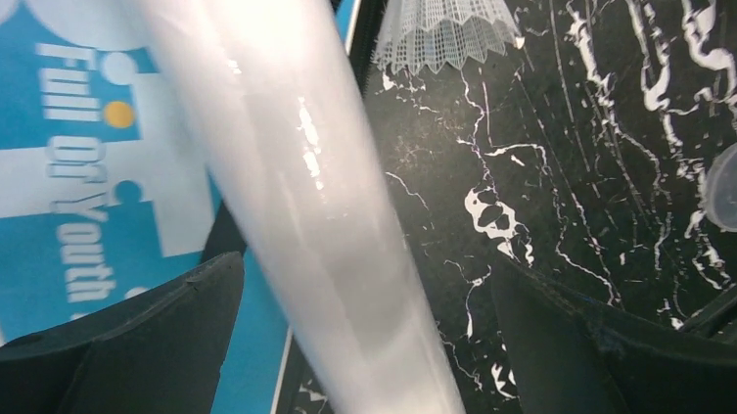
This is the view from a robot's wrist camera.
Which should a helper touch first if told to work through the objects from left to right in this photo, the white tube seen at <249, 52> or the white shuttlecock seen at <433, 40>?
the white tube
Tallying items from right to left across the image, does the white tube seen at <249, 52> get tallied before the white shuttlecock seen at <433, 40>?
no
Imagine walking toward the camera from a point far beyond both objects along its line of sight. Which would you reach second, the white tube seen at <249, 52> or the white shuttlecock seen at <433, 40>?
the white tube
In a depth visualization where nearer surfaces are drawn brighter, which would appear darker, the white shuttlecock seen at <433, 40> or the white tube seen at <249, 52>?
the white shuttlecock
